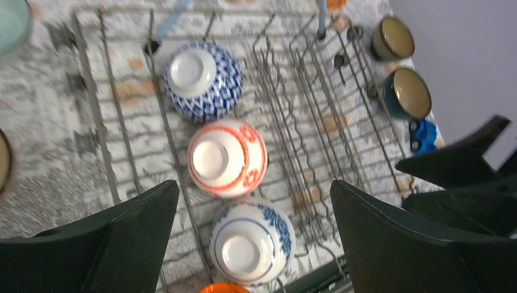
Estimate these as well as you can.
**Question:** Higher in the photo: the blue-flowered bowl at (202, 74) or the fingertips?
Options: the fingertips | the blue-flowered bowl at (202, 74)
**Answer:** the blue-flowered bowl at (202, 74)

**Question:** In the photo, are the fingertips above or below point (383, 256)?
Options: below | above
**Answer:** above

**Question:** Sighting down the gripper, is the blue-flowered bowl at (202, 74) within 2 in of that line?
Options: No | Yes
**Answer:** No

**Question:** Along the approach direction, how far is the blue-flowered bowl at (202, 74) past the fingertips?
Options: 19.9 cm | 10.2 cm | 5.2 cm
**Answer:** 19.9 cm

